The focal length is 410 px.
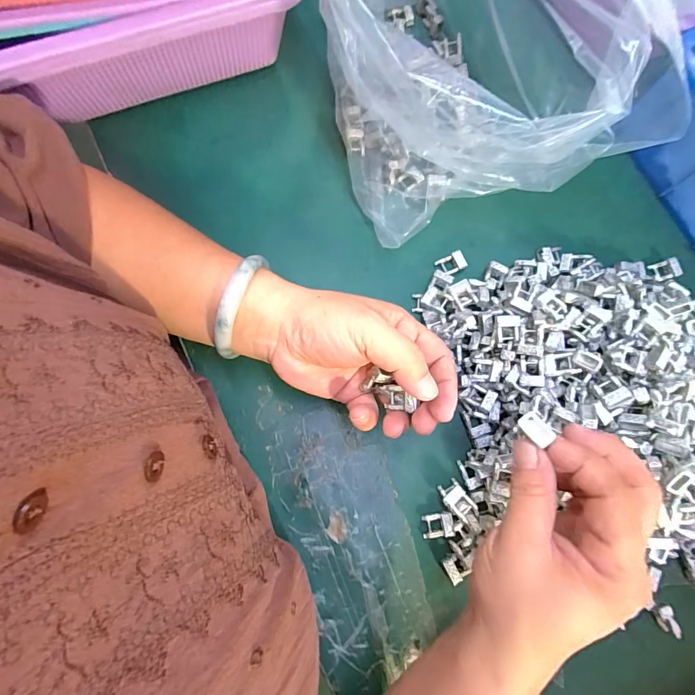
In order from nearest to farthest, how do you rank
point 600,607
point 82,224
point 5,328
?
point 5,328, point 600,607, point 82,224

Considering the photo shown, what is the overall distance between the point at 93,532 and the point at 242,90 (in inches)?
14.62

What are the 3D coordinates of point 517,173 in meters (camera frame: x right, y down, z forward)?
(0.127, -0.129, 0.305)

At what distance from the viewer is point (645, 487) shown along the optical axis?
199 mm

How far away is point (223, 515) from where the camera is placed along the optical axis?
19.7cm

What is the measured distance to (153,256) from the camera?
0.243 m

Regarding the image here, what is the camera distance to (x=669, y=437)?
0.880 feet

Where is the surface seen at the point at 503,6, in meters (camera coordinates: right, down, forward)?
(0.120, -0.263, 0.316)

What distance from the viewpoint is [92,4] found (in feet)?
0.867

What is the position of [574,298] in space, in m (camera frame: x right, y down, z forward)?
(0.166, -0.036, 0.301)

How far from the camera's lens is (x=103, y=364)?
17.2 cm

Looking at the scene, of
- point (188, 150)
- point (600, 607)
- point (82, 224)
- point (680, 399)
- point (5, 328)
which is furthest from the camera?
point (188, 150)

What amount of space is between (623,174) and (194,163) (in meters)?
0.390

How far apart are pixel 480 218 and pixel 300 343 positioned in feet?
0.721

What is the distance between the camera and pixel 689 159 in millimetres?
343

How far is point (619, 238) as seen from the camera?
37.1cm

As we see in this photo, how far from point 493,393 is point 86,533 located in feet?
0.855

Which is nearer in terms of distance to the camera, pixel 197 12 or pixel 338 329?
pixel 338 329

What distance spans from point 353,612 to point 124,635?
18.7 centimetres

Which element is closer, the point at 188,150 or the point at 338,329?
the point at 338,329

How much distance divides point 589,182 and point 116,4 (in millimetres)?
394

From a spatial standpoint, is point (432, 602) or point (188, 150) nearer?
point (432, 602)

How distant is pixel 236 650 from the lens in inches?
6.53
